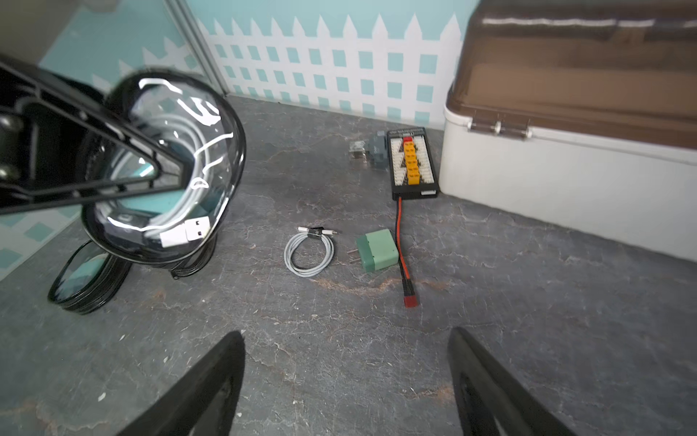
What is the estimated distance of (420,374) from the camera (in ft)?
0.81

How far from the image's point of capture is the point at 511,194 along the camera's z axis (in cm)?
30.3

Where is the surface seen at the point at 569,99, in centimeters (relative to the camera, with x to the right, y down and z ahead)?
(20.2, -9.2, 21.6)

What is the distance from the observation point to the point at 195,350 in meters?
0.29

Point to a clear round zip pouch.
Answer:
(210,164)

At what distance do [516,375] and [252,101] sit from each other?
71.1 centimetres

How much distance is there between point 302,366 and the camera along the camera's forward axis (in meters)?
0.27

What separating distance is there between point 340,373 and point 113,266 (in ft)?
1.17

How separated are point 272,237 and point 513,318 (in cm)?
32.1

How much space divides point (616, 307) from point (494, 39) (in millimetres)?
281

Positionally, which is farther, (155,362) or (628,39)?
(155,362)

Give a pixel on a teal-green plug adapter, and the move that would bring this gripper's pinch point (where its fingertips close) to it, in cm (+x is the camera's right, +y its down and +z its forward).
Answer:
[376,250], offset (4.2, -0.5, 20.8)

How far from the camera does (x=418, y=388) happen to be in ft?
0.78

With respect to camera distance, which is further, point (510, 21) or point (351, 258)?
point (351, 258)

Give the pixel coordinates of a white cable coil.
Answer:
[289,255]

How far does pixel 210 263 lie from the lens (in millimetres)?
364

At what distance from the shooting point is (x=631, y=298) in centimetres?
25.4

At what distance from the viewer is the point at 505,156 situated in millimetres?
267

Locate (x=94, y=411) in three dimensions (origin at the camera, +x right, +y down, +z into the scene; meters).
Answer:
(-0.277, 0.209, 0.272)

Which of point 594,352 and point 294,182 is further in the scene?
point 294,182
